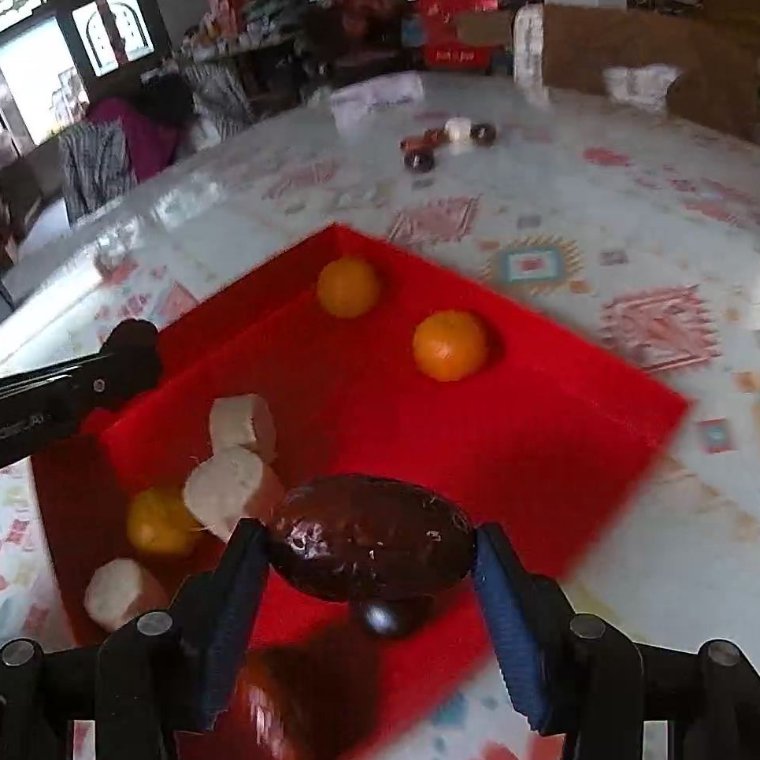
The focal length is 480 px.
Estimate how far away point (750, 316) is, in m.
0.217
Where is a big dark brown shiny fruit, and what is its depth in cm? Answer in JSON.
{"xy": [370, 539], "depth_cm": 10.4}
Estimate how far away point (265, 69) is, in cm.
316.0
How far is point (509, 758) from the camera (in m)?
0.122
